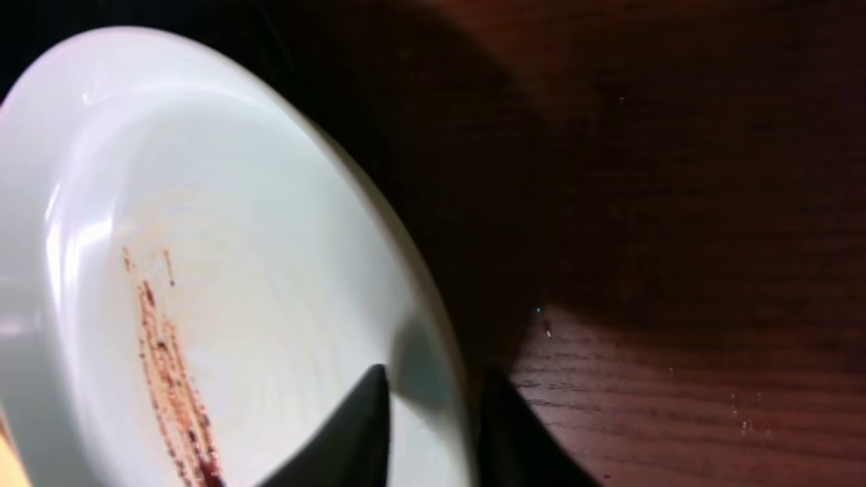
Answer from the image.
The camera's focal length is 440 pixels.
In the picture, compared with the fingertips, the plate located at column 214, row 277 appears higher.
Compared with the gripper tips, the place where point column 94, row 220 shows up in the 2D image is higher.
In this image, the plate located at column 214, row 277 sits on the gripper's left.
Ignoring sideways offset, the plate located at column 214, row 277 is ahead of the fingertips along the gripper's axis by 0.03 m.
